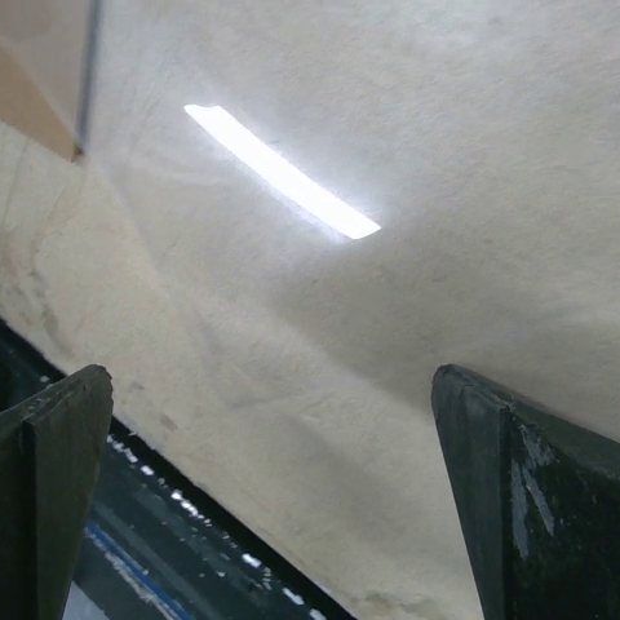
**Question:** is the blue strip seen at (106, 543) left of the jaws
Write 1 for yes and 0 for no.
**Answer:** 1

